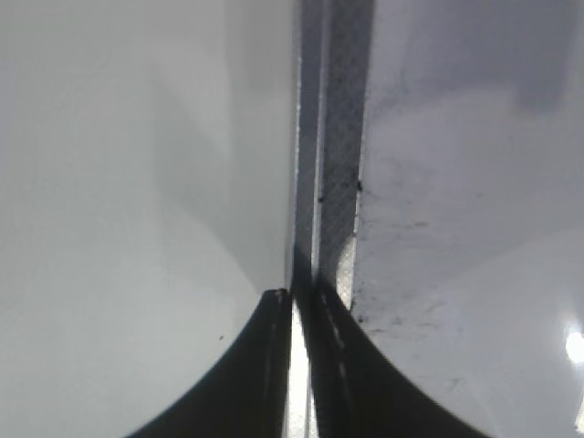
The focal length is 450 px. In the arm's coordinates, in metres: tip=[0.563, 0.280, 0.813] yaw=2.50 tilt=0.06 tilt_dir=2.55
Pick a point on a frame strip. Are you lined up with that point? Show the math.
Frame strip: at (339, 138)
Going straight down, the gripper lands at: (301, 330)
Offset right in the image ≈ 0.008 m
Offset up in the image ≈ 0.053 m
Image right, in the arm's axes = (cos(yaw), sin(yaw)) = (cos(2.50), sin(2.50)) = (-0.801, 0.598)
Image up, in the arm's axes = (-sin(yaw), cos(yaw)) = (-0.598, -0.801)
Move = offset right × image right + offset up × image up = 0.008 × (-0.801, 0.598) + 0.053 × (-0.598, -0.801) = (-0.038, -0.038) m
New position = tip + move = (0.563, 0.280) + (-0.038, -0.038) = (0.525, 0.242) m
Length of the move = √((-0.038)² + (-0.038)²) = 0.054 m
Lined up (within 0.02 m)? 0.054 ≥ 0.02, so no
